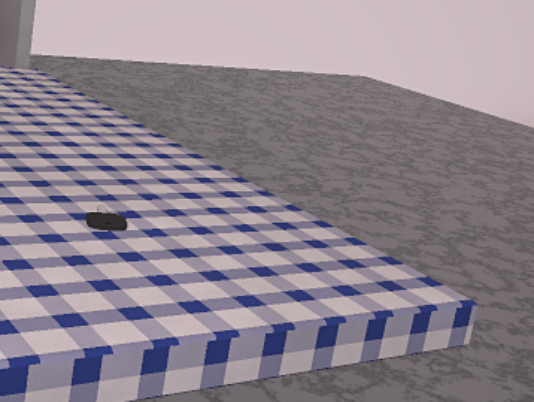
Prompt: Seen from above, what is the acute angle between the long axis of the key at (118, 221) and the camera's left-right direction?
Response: 73°.

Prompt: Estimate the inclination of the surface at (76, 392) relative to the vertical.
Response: 0°.

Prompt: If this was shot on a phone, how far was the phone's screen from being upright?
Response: 16°.

